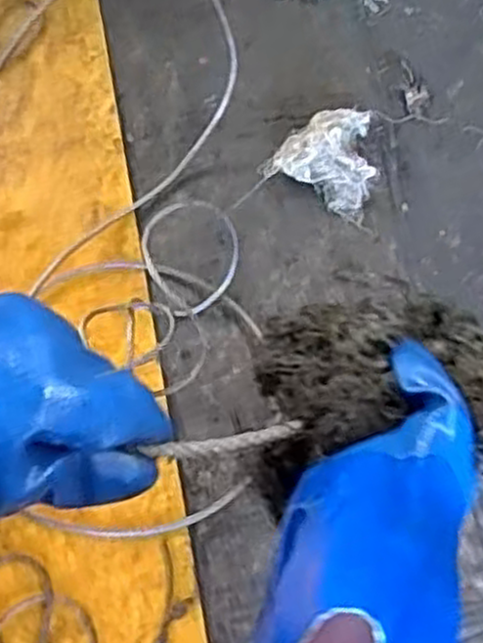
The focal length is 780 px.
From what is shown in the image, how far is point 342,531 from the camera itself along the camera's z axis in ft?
1.132

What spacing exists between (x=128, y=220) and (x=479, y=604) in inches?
22.56

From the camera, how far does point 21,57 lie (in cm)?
101.2

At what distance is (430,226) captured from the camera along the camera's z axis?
0.959 meters

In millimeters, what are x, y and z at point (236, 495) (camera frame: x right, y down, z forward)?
(-6, 179, 819)

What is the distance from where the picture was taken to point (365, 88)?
1.020 metres

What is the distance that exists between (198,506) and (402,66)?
632 mm

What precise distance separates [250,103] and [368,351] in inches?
26.54

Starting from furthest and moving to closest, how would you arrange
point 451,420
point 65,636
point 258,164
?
point 258,164 → point 65,636 → point 451,420

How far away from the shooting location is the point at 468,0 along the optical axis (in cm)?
108.4

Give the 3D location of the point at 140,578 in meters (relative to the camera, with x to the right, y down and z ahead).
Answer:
(-0.101, 0.254, 0.790)

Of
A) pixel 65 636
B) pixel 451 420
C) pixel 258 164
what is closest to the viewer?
pixel 451 420

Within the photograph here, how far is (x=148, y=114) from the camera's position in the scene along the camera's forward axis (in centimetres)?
100.2

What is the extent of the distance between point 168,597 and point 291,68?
26.47 inches

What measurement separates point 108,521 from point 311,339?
0.454 meters

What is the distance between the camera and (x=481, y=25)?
3.510 feet

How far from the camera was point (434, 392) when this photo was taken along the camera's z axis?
0.401 m

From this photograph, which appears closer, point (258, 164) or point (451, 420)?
point (451, 420)

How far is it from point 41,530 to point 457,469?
55.6 centimetres

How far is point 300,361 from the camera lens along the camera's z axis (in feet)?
1.485

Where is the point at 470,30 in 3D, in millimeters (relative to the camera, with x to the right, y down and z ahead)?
(317, -404, 1068)

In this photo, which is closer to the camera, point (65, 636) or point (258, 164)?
point (65, 636)

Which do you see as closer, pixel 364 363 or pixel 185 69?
pixel 364 363
